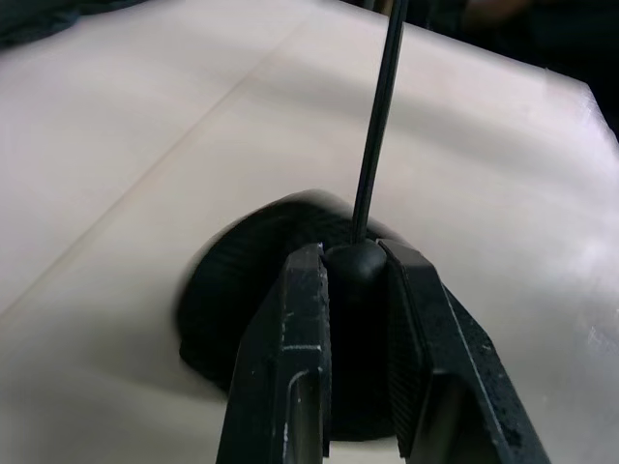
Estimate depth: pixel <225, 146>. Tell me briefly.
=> 28.3 cm.
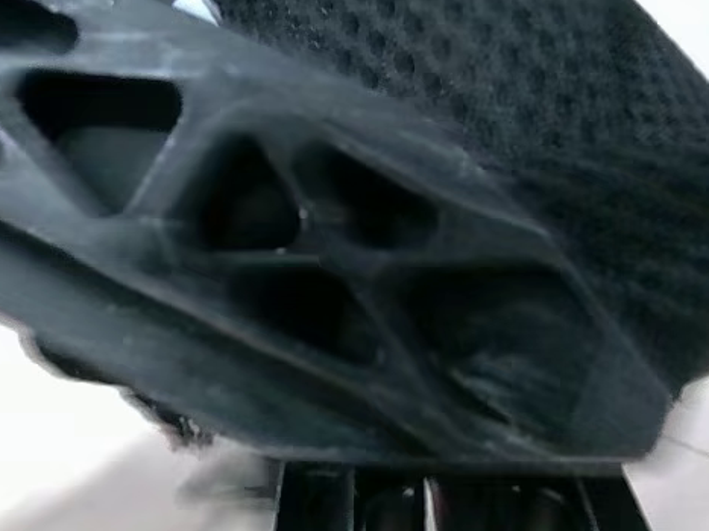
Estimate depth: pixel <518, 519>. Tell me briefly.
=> 6.5 cm.
